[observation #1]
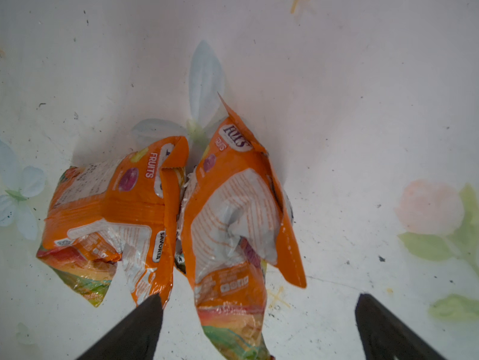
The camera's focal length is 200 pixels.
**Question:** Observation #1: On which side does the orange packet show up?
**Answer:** Left.

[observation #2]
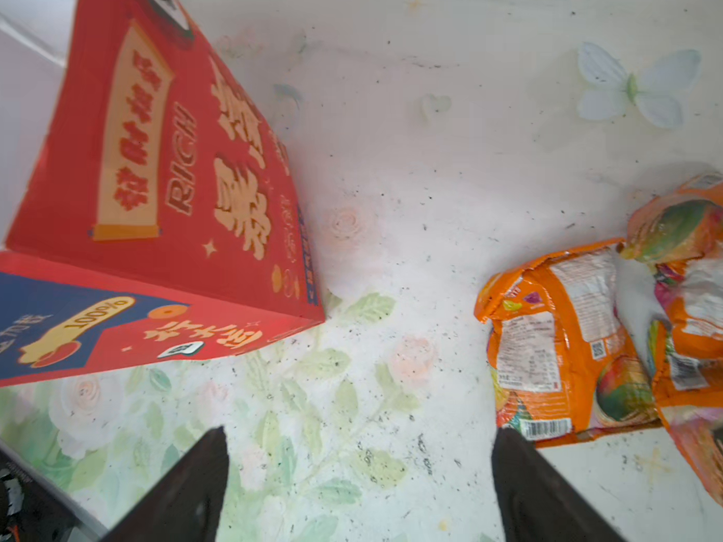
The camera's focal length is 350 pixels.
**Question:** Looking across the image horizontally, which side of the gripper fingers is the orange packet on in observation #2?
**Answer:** Right.

